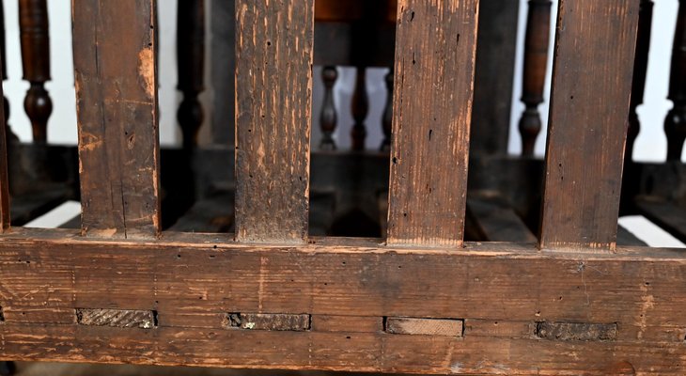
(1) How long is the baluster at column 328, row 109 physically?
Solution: About 96 mm.
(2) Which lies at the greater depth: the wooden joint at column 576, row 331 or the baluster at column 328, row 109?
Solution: The baluster.
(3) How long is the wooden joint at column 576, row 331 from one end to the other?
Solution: About 57 mm.
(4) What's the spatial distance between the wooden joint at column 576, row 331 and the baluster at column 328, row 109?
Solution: About 567 mm.
